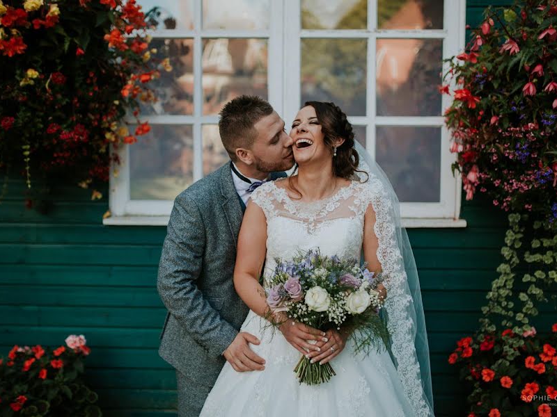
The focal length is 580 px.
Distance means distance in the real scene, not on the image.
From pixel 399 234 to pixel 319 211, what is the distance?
0.38 m

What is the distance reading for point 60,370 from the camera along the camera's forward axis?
10.6 feet

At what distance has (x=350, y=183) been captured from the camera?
2497 mm

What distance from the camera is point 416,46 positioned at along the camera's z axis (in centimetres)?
347

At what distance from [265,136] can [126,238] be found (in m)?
1.40

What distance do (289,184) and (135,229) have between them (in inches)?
53.8

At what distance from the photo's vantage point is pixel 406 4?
136 inches

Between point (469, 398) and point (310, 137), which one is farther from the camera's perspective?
point (469, 398)

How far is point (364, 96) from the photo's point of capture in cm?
352

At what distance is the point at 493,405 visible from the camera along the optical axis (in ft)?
10.0

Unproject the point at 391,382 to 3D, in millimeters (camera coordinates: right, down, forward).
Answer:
(452, 696, 2303)

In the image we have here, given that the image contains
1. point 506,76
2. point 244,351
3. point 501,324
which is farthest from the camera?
point 501,324

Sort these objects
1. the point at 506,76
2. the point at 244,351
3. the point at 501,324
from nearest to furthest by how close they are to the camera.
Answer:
the point at 244,351 → the point at 506,76 → the point at 501,324

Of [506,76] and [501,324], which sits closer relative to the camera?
[506,76]

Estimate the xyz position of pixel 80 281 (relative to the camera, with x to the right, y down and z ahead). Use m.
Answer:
(-1.21, 0.44, 3.55)

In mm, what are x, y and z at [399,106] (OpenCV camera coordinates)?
(733, -619, 3498)

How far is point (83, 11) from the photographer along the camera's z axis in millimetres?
2990

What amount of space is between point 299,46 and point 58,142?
4.84ft

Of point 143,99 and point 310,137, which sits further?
point 143,99

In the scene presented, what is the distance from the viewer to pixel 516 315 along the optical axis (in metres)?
3.20

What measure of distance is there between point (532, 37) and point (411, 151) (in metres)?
1.00

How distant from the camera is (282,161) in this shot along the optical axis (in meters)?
2.56

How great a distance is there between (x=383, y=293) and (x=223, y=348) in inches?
27.2
